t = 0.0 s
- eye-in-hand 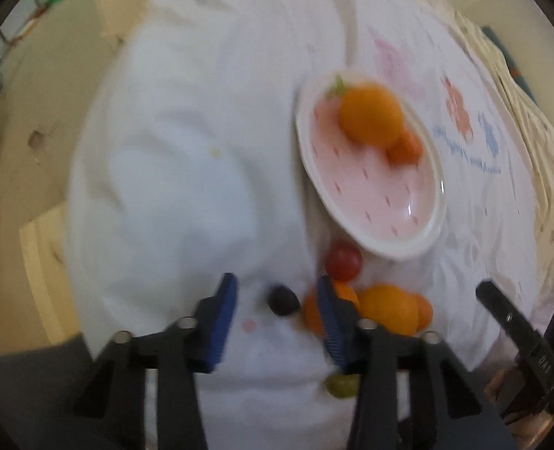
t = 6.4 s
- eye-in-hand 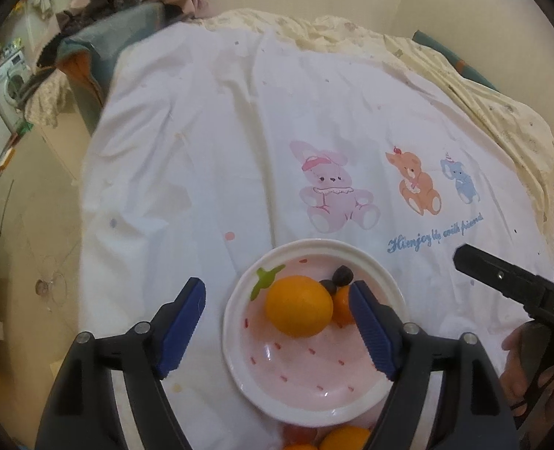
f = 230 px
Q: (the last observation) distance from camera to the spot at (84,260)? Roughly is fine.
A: 19cm
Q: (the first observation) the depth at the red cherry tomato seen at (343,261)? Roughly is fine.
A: 17cm
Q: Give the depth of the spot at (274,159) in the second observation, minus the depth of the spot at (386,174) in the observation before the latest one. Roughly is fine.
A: 8cm
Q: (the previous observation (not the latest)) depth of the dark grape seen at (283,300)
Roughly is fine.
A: 15cm
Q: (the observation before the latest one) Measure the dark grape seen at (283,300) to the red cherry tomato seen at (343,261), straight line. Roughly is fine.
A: 6cm
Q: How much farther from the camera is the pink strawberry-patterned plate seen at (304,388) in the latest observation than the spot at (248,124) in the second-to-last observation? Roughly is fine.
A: 3cm
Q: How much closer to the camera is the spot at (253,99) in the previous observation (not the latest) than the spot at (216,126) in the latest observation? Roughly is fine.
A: 16cm
